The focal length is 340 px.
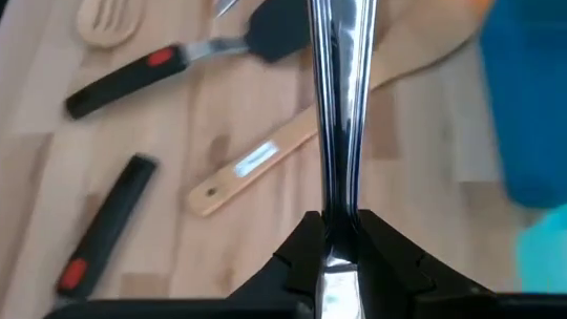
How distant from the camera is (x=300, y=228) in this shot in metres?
0.090

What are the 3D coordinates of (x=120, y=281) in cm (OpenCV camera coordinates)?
(-12.5, 9.4, 26.9)

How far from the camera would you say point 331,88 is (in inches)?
3.59

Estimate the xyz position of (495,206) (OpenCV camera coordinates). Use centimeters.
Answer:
(16.2, 3.6, 24.6)

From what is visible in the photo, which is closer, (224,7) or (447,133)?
(447,133)

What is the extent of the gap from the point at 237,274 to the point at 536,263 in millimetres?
212

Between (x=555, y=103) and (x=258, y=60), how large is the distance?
0.262 m

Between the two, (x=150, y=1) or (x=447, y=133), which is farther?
(x=150, y=1)

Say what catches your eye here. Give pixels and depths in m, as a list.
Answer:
- slim silver utensil [335, 92]: 0.091 m

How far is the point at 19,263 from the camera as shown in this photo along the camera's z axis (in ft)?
0.938

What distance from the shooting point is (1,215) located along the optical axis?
0.303 metres

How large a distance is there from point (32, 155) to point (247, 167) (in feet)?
0.660

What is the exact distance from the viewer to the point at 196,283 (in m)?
0.260

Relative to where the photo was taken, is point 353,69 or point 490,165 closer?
point 353,69

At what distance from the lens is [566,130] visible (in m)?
0.258

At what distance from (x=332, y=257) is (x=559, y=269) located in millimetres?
196

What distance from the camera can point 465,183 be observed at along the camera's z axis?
0.838ft

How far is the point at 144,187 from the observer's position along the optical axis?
0.946 feet
